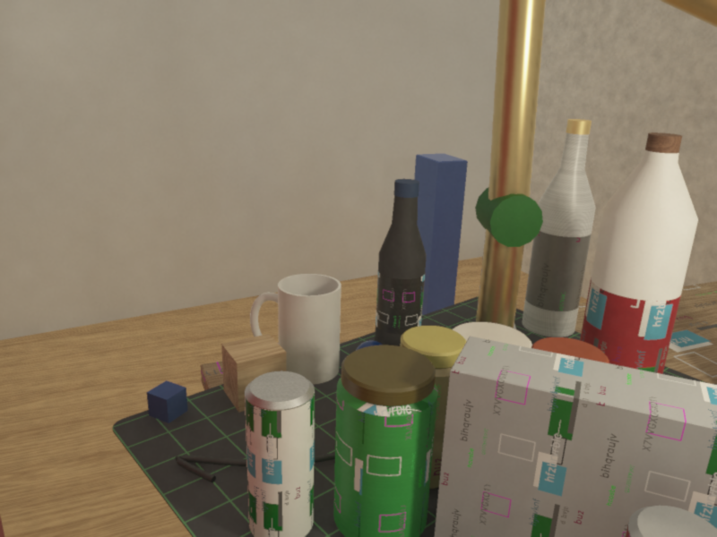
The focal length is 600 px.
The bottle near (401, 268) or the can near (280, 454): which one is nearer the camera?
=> can
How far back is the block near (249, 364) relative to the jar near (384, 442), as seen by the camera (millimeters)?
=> 206
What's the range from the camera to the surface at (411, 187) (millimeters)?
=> 720
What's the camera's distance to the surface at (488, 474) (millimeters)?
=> 431
